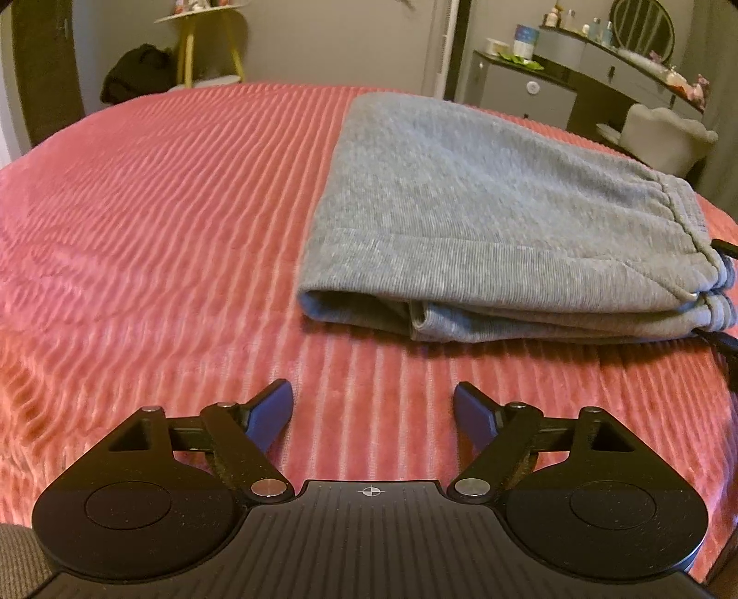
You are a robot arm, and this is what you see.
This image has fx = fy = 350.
**Question:** Check whether the camera can see a grey dresser. True or false?
**Answer:** true

**Question:** What distance is the yellow-legged side table from the camera at?
**Answer:** 108.0 centimeters from the camera.

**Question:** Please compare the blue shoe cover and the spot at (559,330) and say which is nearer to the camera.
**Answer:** This photo doesn't show any blue shoe cover.

